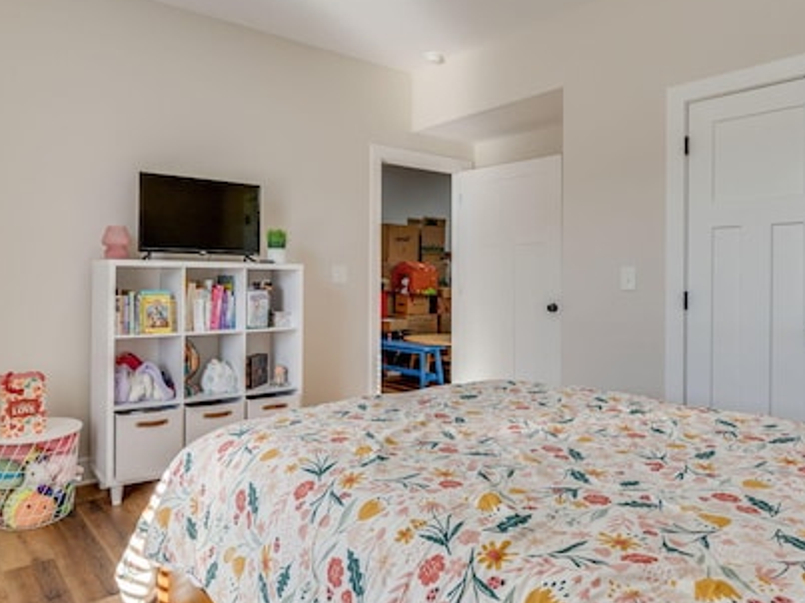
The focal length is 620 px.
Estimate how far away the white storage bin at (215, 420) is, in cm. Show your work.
Edge pixels: (184, 425), (243, 418)
Real size ≈ 30.7 cm
Apparent size = √((243 − 184)² + (425 − 418)²) = 59 px
Depth = focal length × real size / apparent size = 620 × 30.7 / 59 = 322.6 cm
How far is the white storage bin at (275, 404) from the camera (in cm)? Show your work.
Edge pixels: (245, 409), (299, 400)
Real size ≈ 30.0 cm
Apparent size = √((299 − 245)² + (409 − 400)²) = 55 px
Depth = focal length × real size / apparent size = 620 × 30.0 / 55 = 338.2 cm
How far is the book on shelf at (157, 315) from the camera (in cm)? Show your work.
Edge pixels: (156, 290), (156, 334)
Real size ≈ 21.6 cm
Apparent size = 334 − 290 = 44 px
Depth = focal length × real size / apparent size = 620 × 21.6 / 44 = 304.4 cm
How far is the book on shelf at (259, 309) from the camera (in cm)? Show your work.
Edge pixels: (258, 289), (258, 329)
Real size ≈ 21.5 cm
Apparent size = 329 − 289 = 40 px
Depth = focal length × real size / apparent size = 620 × 21.5 / 40 = 333.2 cm
